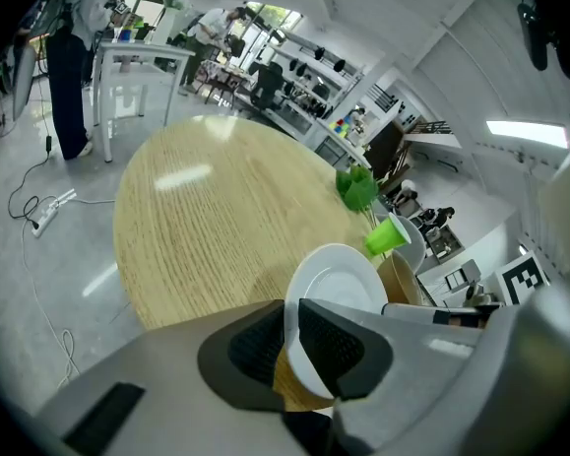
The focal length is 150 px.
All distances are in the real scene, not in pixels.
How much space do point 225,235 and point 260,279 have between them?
0.053 meters

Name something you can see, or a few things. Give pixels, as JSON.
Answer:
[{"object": "plate", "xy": [342, 289]}]

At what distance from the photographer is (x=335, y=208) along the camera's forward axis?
0.313m

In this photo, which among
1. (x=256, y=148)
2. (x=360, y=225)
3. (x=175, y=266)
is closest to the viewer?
(x=175, y=266)

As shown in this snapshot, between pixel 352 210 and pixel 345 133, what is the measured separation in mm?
1630

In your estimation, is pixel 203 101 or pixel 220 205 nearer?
pixel 220 205

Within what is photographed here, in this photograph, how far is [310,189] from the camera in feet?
0.972

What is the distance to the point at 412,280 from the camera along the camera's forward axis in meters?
0.232

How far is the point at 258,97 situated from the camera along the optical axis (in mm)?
2052

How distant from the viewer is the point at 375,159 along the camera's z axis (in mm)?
4692

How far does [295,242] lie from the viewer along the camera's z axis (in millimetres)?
190

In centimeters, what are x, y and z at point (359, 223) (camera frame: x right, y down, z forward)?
(18.5, -1.2, 34.2)

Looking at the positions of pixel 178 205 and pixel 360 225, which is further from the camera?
pixel 360 225

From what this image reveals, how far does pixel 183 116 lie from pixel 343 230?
2313mm

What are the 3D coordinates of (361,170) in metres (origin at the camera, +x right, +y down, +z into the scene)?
(0.201, -0.150, 0.347)

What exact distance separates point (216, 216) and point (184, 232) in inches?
1.45

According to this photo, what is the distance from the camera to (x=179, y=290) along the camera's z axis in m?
0.093

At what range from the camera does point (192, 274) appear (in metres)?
0.104
